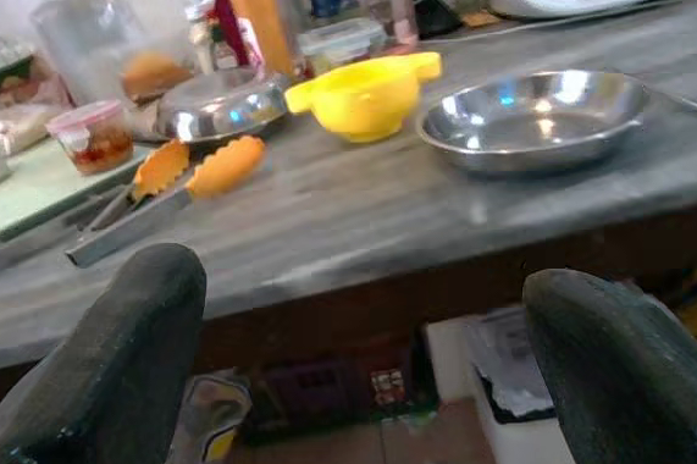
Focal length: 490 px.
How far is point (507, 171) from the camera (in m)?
0.308
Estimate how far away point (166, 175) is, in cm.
47.3
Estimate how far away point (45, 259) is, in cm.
39.8
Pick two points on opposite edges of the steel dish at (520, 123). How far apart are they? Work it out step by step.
True size ≈ 14.3 cm
Edge pixels: (419, 133), (644, 112)
Apparent size = √((644 - 419)² + (133 - 112)²) = 226 px
